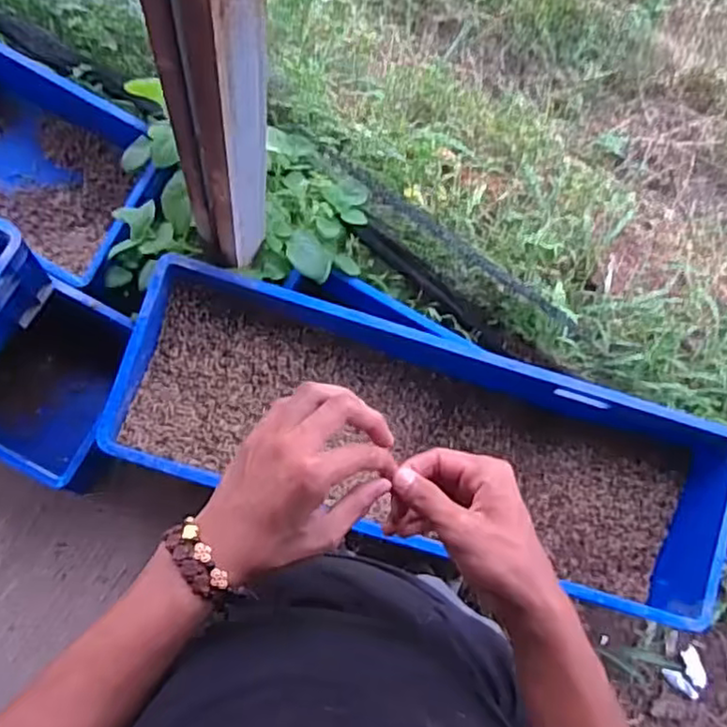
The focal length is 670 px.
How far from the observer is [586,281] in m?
1.461

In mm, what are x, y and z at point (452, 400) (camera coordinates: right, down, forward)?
(161, 70, 1243)

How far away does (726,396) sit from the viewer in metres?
1.436

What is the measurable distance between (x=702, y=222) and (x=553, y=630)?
58.45 inches

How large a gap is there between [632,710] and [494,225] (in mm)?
1076

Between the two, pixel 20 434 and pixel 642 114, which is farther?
pixel 642 114

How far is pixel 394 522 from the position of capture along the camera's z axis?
463mm

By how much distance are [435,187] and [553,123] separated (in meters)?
0.367

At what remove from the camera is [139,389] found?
3.590ft

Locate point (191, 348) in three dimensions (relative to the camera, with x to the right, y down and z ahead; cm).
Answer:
(-29.5, -2.4, 113.3)

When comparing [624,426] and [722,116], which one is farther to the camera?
[722,116]

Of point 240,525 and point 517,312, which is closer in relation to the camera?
point 240,525

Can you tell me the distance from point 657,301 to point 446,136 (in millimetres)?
547

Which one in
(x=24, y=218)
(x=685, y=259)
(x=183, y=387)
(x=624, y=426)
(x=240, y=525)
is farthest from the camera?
(x=685, y=259)

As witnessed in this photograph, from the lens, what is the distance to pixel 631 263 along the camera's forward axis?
152.6 centimetres

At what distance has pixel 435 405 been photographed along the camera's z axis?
4.071 feet

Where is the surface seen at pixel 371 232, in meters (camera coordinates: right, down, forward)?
(0.012, -0.256, 1.362)

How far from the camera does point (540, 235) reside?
1.401 meters

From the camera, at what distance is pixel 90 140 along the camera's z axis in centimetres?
142.0

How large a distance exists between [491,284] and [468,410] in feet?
1.002

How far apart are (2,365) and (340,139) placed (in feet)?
2.669

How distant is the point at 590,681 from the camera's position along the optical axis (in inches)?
15.57

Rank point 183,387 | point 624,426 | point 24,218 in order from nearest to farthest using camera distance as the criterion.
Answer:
1. point 183,387
2. point 624,426
3. point 24,218
